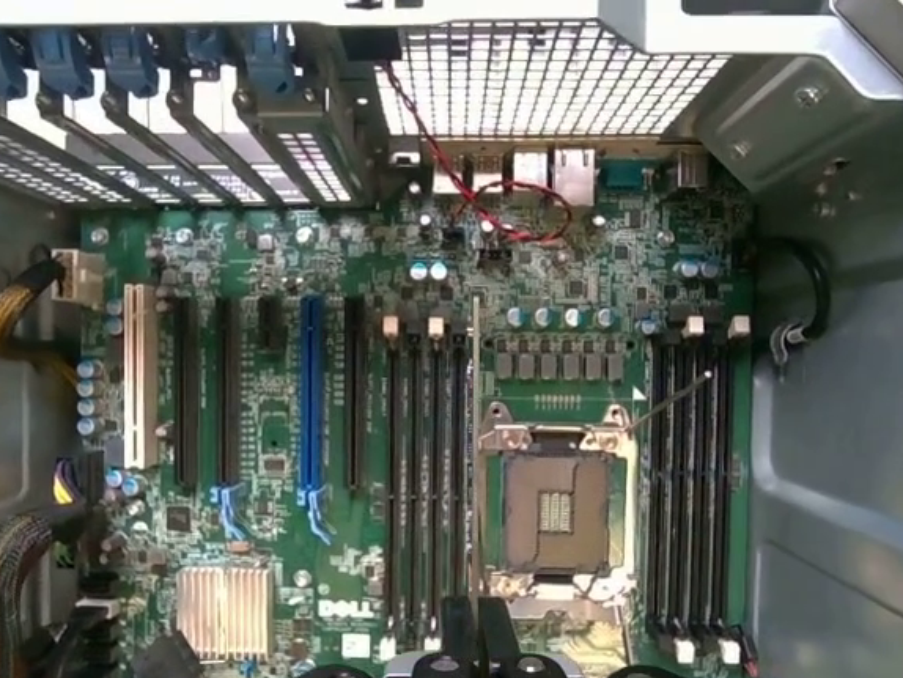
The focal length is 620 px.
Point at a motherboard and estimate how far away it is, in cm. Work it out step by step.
Position in the image: (357, 417)
Edges: (108, 480), (750, 420)
Size in the image = √((750 - 108)² + (480 - 420)²) = 645 px
Actual size ≈ 30.6 cm
Depth = focal length × actual size / size in the image = 620 × 30.6 / 645 = 29.4 cm
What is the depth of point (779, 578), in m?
0.268
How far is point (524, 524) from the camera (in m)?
0.295
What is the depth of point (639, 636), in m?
0.295
